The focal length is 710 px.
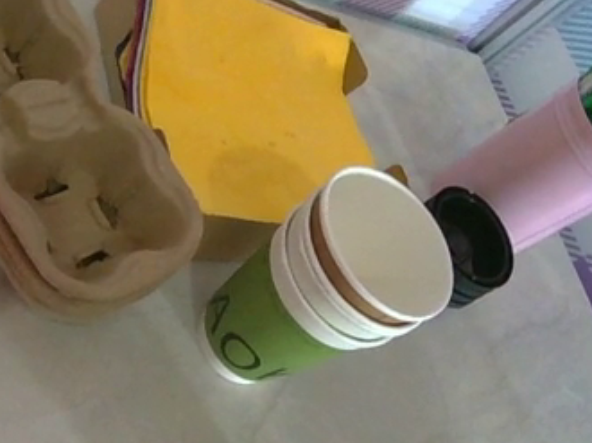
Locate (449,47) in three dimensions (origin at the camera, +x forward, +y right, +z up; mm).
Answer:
(861, 179, 204)

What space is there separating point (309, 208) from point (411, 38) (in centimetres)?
50.9

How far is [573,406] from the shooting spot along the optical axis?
0.66m

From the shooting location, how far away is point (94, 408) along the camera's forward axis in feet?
1.22

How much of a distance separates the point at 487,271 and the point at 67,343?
35.5cm

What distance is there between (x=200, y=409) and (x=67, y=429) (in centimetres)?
8.5

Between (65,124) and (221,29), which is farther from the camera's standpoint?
(221,29)

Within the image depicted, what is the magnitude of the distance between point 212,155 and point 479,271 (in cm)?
25.6

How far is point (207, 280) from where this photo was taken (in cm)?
46.4

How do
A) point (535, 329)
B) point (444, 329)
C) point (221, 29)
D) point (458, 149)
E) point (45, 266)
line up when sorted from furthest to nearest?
1. point (458, 149)
2. point (535, 329)
3. point (444, 329)
4. point (221, 29)
5. point (45, 266)

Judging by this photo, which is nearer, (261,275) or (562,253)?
(261,275)

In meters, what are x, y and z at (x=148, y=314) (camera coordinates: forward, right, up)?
(0.423, -0.091, -0.057)

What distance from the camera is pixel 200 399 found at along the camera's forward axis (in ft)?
1.37

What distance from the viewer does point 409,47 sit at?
80.1 centimetres

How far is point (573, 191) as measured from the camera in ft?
1.96

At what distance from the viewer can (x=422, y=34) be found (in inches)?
34.23

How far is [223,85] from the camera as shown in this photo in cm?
51.0

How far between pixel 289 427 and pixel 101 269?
0.566 feet

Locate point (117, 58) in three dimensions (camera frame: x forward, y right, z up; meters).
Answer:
(0.477, -0.122, 0.111)

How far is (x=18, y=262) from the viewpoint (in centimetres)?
32.4

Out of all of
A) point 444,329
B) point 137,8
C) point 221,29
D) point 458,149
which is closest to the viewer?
point 137,8

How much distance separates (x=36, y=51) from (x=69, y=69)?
26mm

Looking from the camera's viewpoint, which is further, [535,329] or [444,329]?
[535,329]
